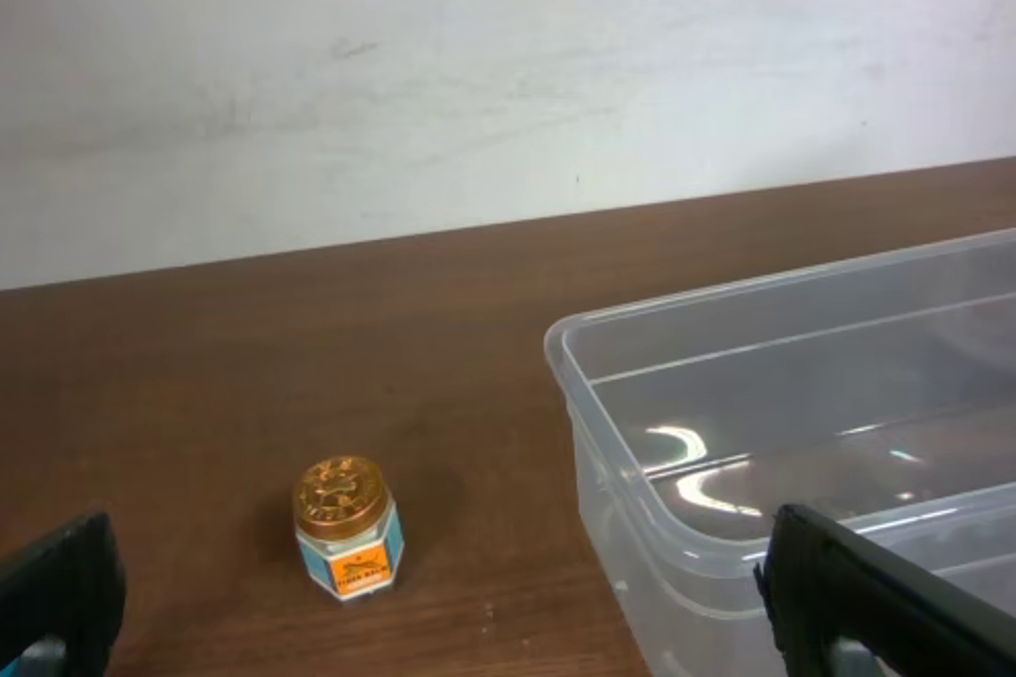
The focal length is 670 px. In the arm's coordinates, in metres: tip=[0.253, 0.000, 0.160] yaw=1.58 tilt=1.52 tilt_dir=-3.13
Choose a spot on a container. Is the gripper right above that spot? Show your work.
Container: at (842, 388)
Going straight down, the gripper lands: below the picture
Error right in the picture ≈ 0.179 m
Error up in the picture ≈ 0.196 m
Picture right, in the arm's axes = (cos(yaw), sin(yaw)) = (cos(1.58), sin(1.58)) = (-0.009, 1.000)
Picture up, in the arm's axes = (-sin(yaw), cos(yaw)) = (-1.000, -0.009)
Move = error right · picture right + error up · picture up = 0.179 · (-0.009, 1.000) + 0.196 · (-1.000, -0.009) = (-0.198, 0.177) m
Target = tip + move = (0.253, 0.000) + (-0.198, 0.177) = (0.055, 0.177) m
Distance to move = √((-0.198)² + 0.177²) = 0.266 m
Lined up (within 0.02 m)? 0.266 ≥ 0.02, so no
